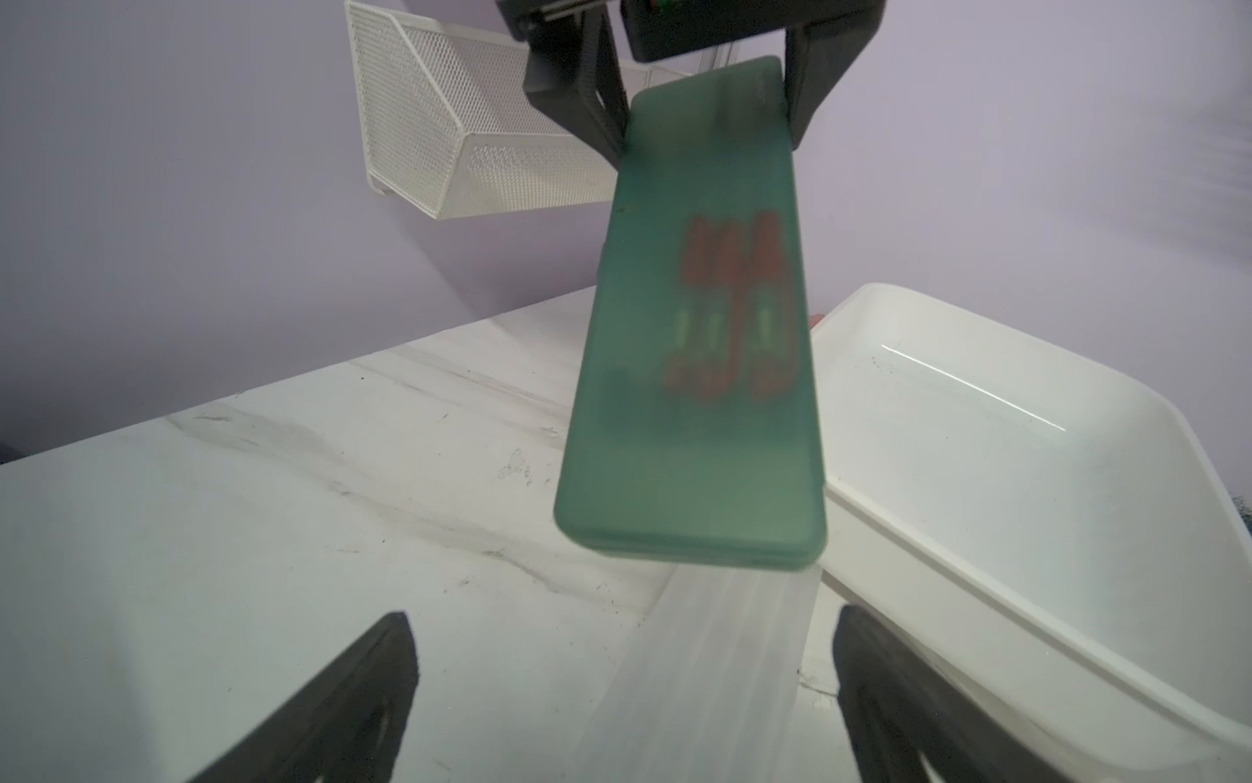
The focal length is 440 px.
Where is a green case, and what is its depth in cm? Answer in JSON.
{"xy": [693, 447], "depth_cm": 11.9}
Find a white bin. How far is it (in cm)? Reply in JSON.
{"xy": [1041, 534], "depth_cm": 32.2}
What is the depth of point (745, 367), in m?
0.126
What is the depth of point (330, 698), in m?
0.071
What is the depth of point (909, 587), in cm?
21.7
